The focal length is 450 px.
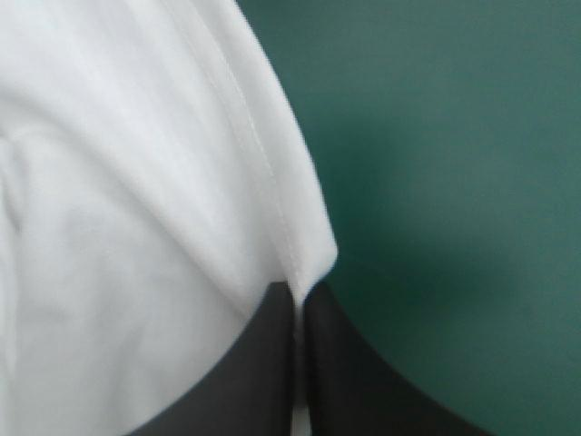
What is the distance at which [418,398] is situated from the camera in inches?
2.70

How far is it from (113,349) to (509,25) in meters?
0.153

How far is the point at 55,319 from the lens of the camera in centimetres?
14.9

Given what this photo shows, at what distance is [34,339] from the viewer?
15.2cm

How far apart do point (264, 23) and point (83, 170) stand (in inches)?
2.87

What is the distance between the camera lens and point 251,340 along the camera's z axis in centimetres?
8.9

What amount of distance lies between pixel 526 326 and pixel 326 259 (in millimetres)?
64

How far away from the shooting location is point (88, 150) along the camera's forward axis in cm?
14.0

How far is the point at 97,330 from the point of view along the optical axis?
148 mm

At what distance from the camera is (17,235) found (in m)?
0.150

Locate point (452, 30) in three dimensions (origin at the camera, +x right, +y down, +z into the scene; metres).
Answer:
(0.044, -0.045, 0.122)

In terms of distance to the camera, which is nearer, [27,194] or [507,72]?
[507,72]

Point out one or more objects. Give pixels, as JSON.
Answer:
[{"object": "stitched hem", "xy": [259, 154]}]

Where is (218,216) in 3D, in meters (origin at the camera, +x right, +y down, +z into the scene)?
(-0.021, 0.006, 0.129)

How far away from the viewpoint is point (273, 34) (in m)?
0.128
